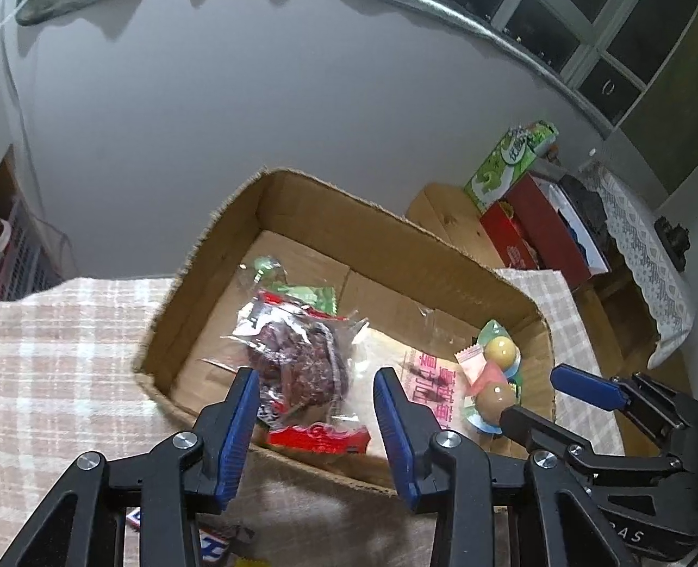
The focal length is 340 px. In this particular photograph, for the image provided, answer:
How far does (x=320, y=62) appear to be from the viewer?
474 mm

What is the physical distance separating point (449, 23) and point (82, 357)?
27.24 inches

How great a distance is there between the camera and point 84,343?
163 millimetres

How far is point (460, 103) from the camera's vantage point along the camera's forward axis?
626 millimetres

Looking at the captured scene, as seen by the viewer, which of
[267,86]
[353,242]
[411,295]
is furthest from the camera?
[267,86]

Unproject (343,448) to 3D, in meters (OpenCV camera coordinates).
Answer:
(-0.001, 0.080, 0.148)

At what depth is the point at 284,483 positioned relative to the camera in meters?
0.173

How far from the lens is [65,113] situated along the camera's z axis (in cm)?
35.3

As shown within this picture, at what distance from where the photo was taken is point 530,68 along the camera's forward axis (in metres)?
0.561

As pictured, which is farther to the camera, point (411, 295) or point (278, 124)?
point (278, 124)

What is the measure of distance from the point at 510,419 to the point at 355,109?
59.7 centimetres

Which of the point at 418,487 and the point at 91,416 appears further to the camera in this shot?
the point at 91,416

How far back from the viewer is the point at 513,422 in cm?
14.5

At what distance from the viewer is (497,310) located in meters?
0.268

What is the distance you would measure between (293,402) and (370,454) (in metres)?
0.057

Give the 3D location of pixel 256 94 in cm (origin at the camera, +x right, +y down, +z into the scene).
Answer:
(-15.1, -32.5, 49.1)

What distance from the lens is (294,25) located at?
0.400 meters

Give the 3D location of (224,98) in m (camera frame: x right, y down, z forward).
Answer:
(-0.204, -0.316, 0.475)

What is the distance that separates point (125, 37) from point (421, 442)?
1.895 feet

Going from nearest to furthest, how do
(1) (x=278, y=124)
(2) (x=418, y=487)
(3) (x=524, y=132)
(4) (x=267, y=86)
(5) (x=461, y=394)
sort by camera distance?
(2) (x=418, y=487) < (5) (x=461, y=394) < (4) (x=267, y=86) < (1) (x=278, y=124) < (3) (x=524, y=132)

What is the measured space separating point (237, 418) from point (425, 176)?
2.721ft

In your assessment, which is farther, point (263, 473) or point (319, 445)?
point (263, 473)

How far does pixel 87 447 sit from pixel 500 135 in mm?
948
